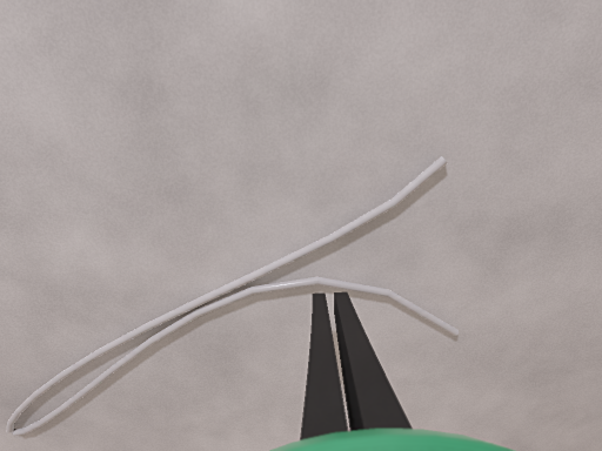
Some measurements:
How much distance separates the camera from the spot at pixel x=15, y=67? Use cm. A rough figure will do. Tell me briefly.
Answer:
Seen from the camera, the spot at pixel x=15, y=67 lies at a depth of 11 cm.
How much distance separates the camera from the spot at pixel x=535, y=282? Use cm. A rough figure will do. Tell me briefly.
Answer:
Seen from the camera, the spot at pixel x=535, y=282 lies at a depth of 16 cm.
How much distance separates the camera from the spot at pixel x=493, y=180? Use cm. A rough figure will do. Tell me briefly.
Answer:
Seen from the camera, the spot at pixel x=493, y=180 lies at a depth of 13 cm.
How much distance separates the camera from the spot at pixel x=199, y=202? Use cm. A rough figure will do. Tell me briefly.
Answer:
Seen from the camera, the spot at pixel x=199, y=202 lies at a depth of 13 cm.
How much distance separates the camera from the spot at pixel x=323, y=87? Use cm. A rough figure will do. Tell me briefly.
Answer:
Seen from the camera, the spot at pixel x=323, y=87 lies at a depth of 12 cm.
